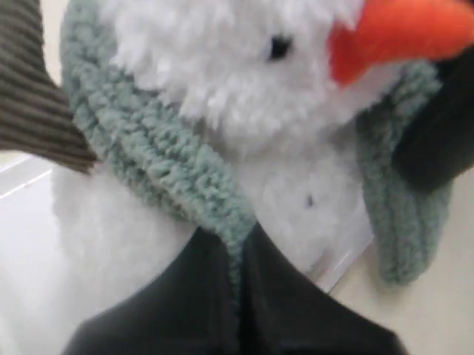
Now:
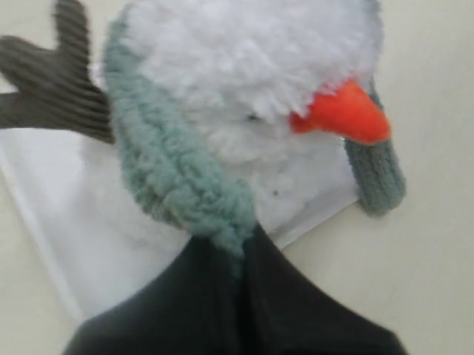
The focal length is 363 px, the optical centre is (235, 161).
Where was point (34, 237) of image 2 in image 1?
out of view
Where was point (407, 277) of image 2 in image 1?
out of view
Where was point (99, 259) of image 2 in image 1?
out of view
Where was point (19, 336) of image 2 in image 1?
out of view
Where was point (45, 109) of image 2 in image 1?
out of view
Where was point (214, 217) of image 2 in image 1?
moved
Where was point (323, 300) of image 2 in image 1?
on the gripper
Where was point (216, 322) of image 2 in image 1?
on the gripper
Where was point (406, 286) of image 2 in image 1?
out of view
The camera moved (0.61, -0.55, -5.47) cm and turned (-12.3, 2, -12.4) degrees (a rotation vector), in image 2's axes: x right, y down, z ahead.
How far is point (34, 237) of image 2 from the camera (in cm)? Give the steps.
Same point in image 1: out of view, so can't triangulate
Depth ≈ 23.1 cm
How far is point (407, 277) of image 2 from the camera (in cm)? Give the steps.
Same point in image 1: out of view, so can't triangulate
Depth ≈ 26.3 cm
